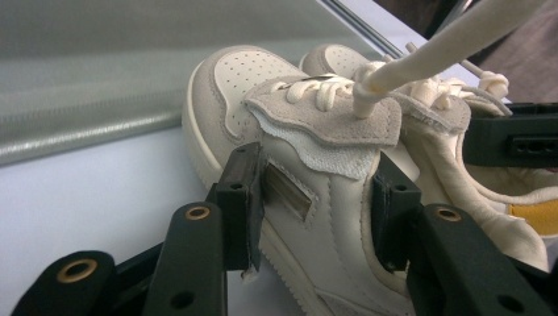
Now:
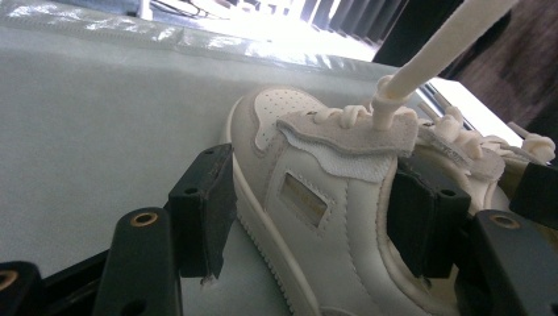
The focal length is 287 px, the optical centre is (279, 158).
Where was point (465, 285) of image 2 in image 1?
on the gripper
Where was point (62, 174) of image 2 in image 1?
[18, 18]
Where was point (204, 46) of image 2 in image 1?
out of view
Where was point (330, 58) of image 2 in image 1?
out of view
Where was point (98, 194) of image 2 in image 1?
[47, 26]
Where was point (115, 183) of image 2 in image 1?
[57, 22]
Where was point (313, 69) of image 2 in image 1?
out of view
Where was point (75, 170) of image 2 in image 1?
[26, 16]
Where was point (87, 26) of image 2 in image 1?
out of view
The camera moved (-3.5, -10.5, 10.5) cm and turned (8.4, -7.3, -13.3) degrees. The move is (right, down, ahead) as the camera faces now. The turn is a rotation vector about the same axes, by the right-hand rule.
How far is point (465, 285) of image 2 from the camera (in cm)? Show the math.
In image 1: it moves with the camera, so can't triangulate
Estimated depth ≈ 6.5 cm
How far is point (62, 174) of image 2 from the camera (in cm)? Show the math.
In image 1: (18, 18)
Lens distortion: small
Corrected for the turn = (18, 18) rotated by (-8.4, 7.3, 13.3) degrees = (119, 33)
Disparity in y = 33 - 174 = -141 px
Pixels from centre = 33 - 158 = -125 px
Depth = (focal length * move down - pixels from centre * move ahead) / disparity = (287 * (-10.5) - (-125) * 10.5) / (-141) = (-3013.5 - (-1312.5)) / (-141) = -1701 / (-141) = 12.1 cm
